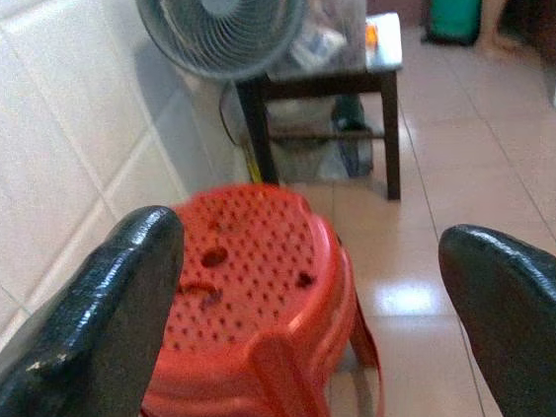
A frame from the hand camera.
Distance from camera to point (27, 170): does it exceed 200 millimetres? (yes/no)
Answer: yes
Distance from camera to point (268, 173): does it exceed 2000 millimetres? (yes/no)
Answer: no
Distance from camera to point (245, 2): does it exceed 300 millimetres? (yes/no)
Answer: yes
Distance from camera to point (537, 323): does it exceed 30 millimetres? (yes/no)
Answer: yes
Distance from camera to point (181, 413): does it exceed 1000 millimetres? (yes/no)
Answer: no
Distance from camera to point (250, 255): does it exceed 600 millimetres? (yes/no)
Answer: no
